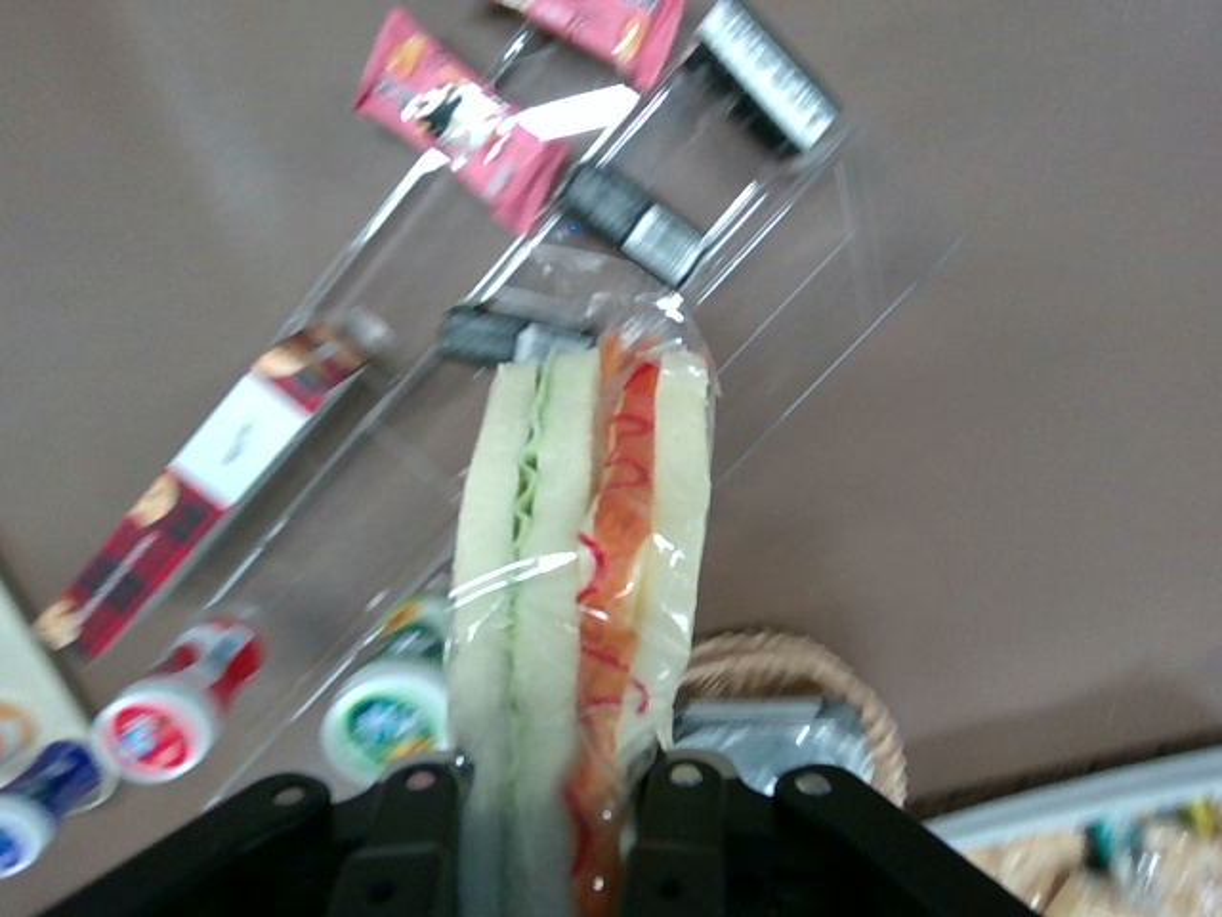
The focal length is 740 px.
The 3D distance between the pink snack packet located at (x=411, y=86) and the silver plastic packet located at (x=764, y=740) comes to 0.464m.
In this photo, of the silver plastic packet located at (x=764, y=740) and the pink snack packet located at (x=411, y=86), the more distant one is the silver plastic packet.
